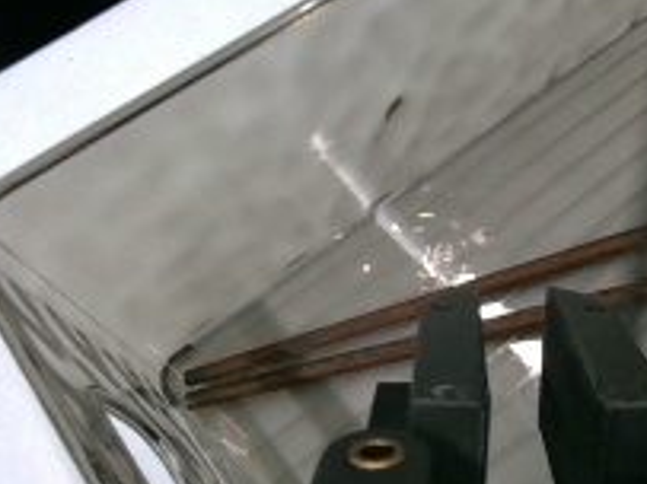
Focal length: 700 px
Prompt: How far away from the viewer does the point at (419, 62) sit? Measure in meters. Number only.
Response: 0.183

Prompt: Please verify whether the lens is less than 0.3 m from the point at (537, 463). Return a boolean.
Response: true

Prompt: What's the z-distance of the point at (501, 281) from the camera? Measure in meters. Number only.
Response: 0.183

